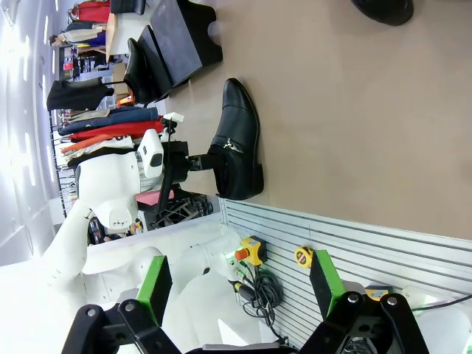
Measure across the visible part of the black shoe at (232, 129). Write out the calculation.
Physical span ≈ 26.8 cm
Edges: (229, 79), (238, 199)
Apparent span = √((238 - 229)² + (199 - 79)²) = 120 px
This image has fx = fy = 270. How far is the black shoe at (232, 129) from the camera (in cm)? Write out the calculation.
Distance from the camera = focal length × physical span / apparent span = 270 × 26.8 / 120 = 60.3 cm
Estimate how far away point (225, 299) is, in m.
1.454
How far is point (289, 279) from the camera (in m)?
0.829
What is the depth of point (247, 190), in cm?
57.5
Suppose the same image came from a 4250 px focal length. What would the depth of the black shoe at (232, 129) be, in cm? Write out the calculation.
Distance from the camera = focal length × physical span / apparent span = 4250 × 26.8 / 120 = 949.2 cm
